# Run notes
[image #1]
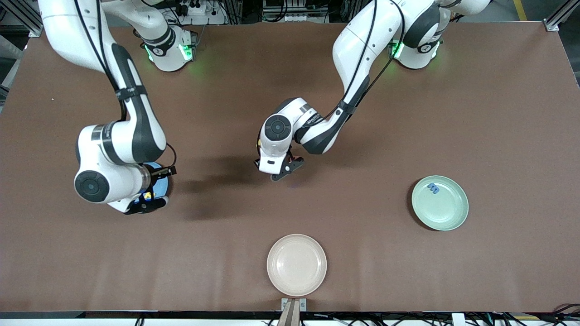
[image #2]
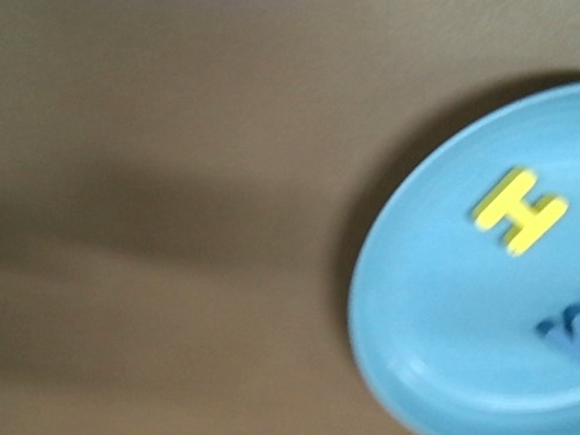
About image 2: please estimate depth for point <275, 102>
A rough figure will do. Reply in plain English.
Relative to the camera, point <275, 102> sits at a depth of 25 centimetres.
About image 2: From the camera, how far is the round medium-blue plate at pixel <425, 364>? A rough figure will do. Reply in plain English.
Relative to the camera, the round medium-blue plate at pixel <425, 364> sits at a depth of 30 centimetres.
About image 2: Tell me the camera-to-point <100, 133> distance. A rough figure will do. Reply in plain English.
The range from the camera to point <100, 133> is 26 centimetres.
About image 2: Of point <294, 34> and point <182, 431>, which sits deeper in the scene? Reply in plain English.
Seen from the camera, of point <294, 34> and point <182, 431> the further one is point <182, 431>.
